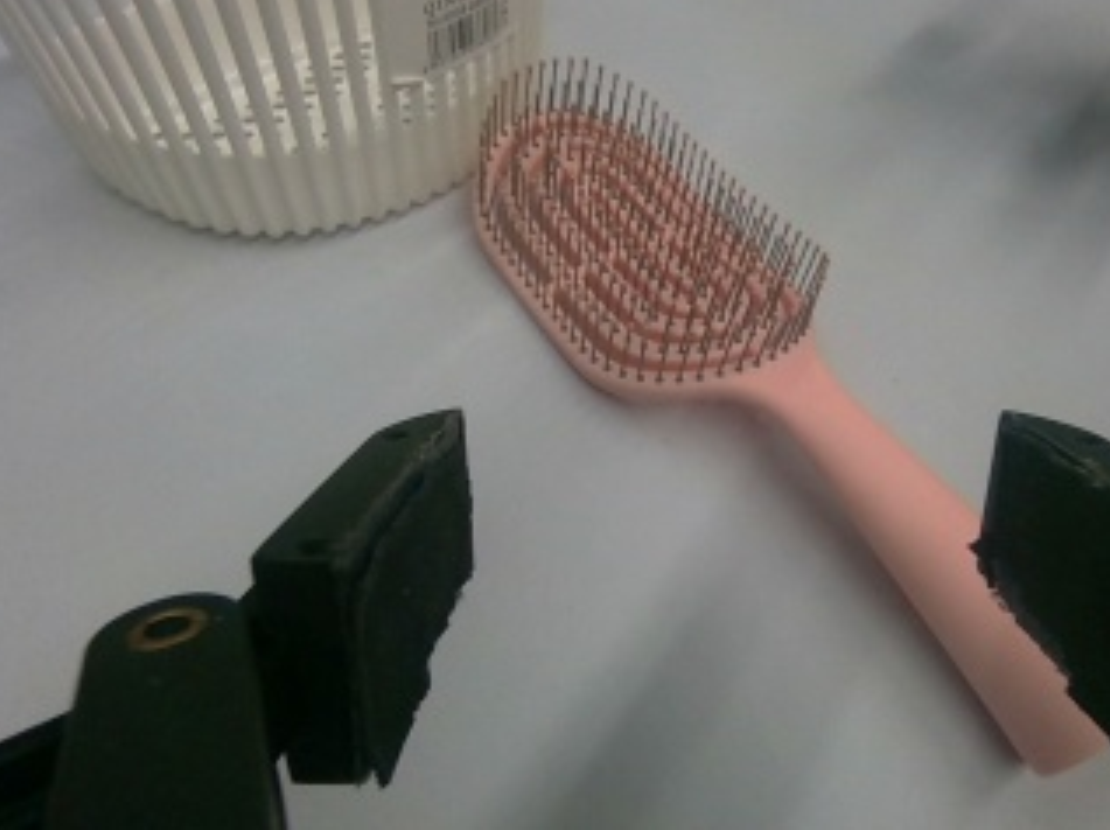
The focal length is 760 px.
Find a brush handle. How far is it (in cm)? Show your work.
Pixel: (915, 523)
Edges: (788, 359), (1089, 755)
Span in the image = sqrt((1089 - 788)^2 + (755 - 359)^2) = 497 px
Actual span ≈ 10.3 cm
Distance from the camera = focal length * actual span / span in the image = 760 * 10.3 / 497 = 15.8 cm
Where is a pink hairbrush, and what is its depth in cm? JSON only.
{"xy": [663, 278], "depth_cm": 21.5}
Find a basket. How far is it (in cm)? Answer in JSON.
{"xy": [267, 110], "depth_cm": 18.5}
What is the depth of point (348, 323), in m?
0.207
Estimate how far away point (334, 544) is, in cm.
6.7
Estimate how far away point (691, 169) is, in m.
0.272
